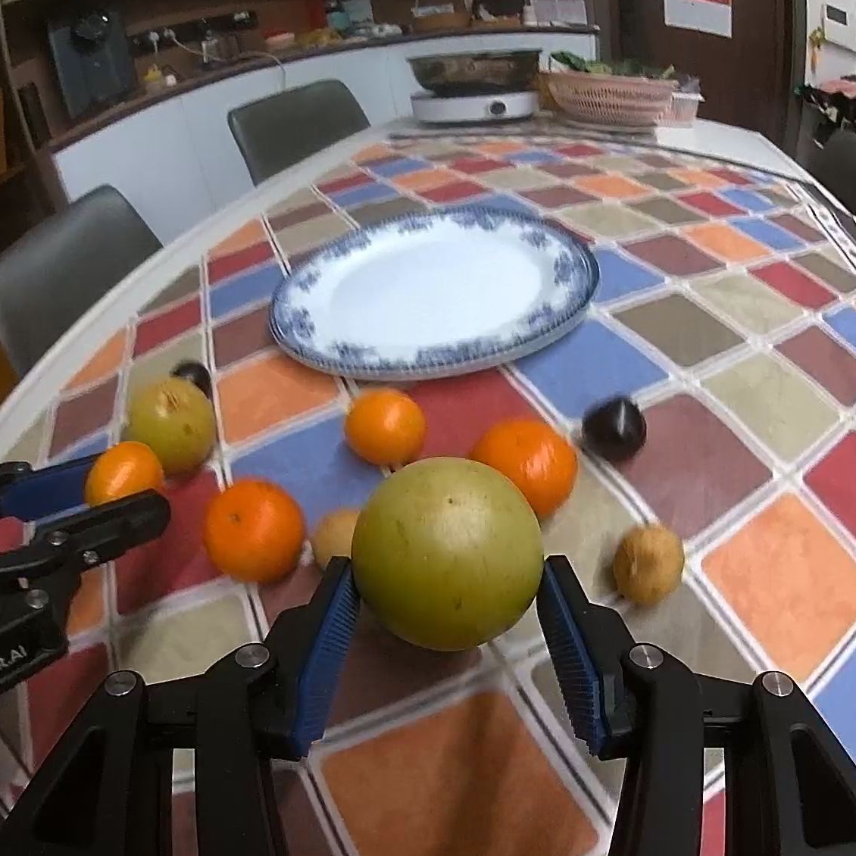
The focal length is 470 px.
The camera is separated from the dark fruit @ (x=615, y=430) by 7.1 in.
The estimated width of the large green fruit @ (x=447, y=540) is 1.8 in.
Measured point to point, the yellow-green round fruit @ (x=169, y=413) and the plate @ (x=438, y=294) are 7.1 in apart.
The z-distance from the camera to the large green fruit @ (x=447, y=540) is 4.0 in.
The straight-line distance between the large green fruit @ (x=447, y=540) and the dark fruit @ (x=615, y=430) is 4.2 in.
